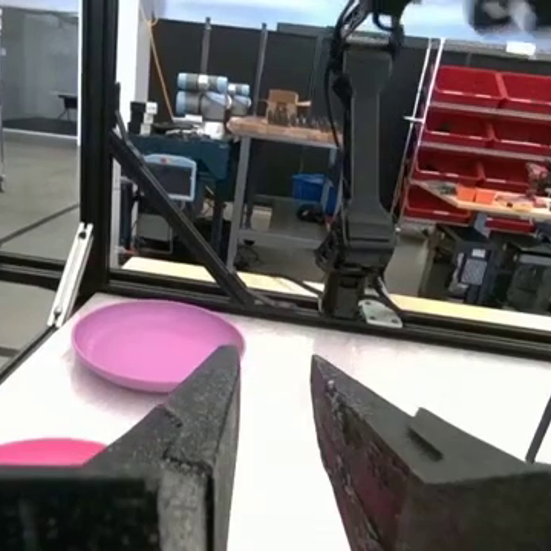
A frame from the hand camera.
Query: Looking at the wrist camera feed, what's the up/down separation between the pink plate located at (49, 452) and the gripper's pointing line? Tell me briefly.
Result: Target offset 0.202 meters down.
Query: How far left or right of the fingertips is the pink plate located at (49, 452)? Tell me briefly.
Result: Should be 0.140 meters to the left.
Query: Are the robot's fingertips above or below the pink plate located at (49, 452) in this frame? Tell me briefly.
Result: In the frame, the robot's fingertips are above the pink plate located at (49, 452).
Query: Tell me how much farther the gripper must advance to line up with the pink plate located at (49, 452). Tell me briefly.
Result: 0.212 meters ahead.
